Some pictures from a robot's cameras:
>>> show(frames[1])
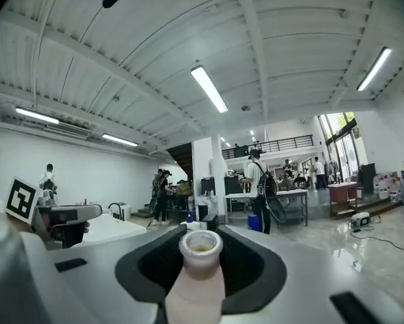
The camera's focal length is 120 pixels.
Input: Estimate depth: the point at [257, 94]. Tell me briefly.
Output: 2.40 m or so.
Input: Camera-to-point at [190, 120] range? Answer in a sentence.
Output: Its depth is about 3.16 m.
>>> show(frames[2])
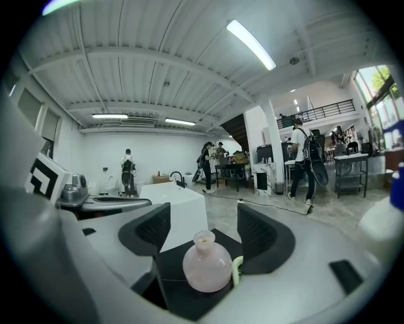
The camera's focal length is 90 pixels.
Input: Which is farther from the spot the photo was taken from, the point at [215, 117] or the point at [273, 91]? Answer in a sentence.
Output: I'd go with the point at [215, 117].
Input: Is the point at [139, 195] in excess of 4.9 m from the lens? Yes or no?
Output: no
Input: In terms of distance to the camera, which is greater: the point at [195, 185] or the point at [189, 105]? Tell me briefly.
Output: The point at [195, 185], I'd say.
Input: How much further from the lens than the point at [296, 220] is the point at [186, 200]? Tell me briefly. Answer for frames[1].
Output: About 1.52 m.
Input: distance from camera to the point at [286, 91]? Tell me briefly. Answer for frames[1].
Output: About 2.18 m from the camera.
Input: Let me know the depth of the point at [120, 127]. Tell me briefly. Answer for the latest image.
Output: About 3.09 m from the camera.
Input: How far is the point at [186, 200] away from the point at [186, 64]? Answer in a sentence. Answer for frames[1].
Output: It comes to 3.71 m.
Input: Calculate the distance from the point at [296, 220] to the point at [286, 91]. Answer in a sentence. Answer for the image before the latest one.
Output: The distance is about 3.17 m.
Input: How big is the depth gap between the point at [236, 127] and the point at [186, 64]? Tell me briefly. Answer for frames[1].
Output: 1.80 m.
